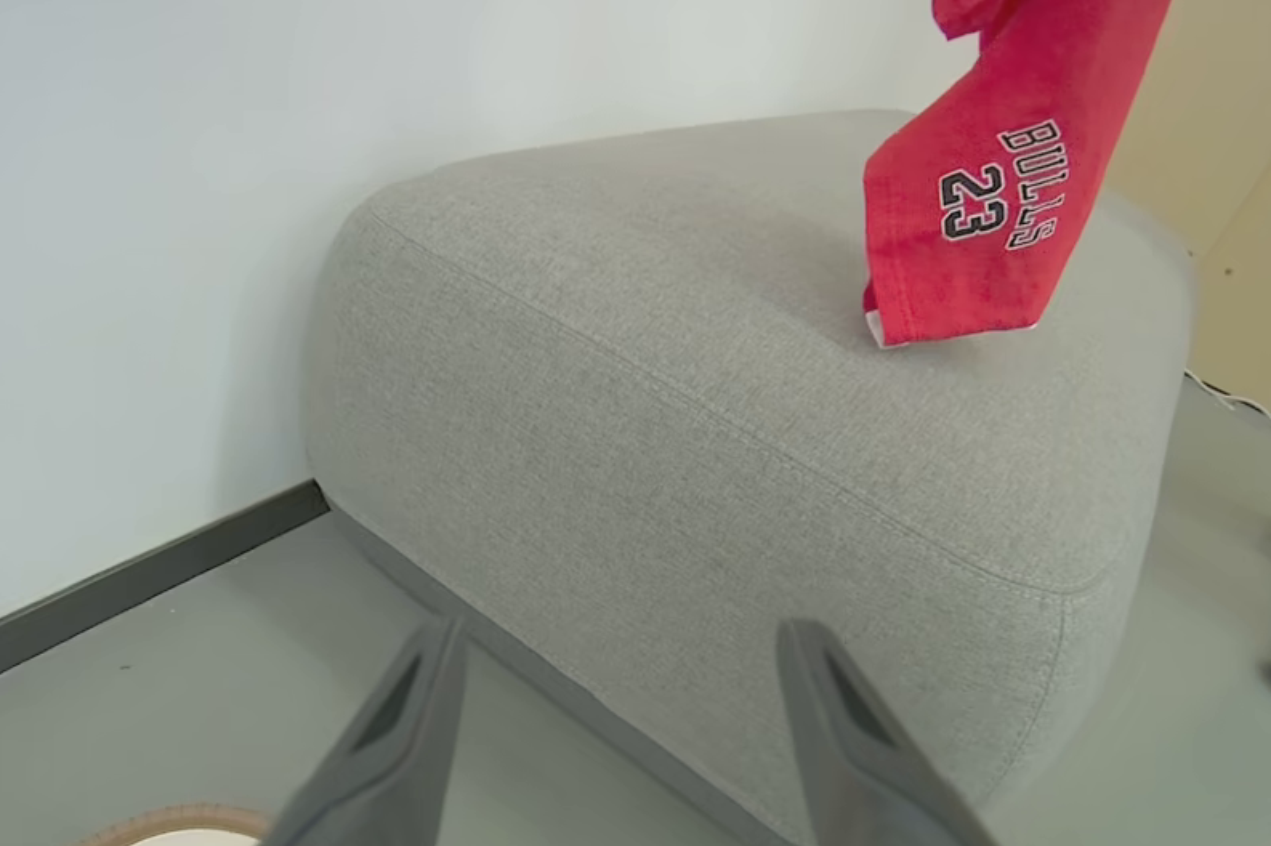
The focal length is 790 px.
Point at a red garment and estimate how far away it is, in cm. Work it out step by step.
Pixel: (984, 175)
Opposite edges: (917, 119), (1098, 187)
Span in the image = √((1098 - 917)² + (187 - 119)²) = 193 px
Actual span ≈ 9.8 cm
Distance from the camera = focal length × actual span / span in the image = 790 × 9.8 / 193 = 40.1 cm
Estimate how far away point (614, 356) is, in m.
0.43
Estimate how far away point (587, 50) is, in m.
0.68
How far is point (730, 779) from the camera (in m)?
0.50
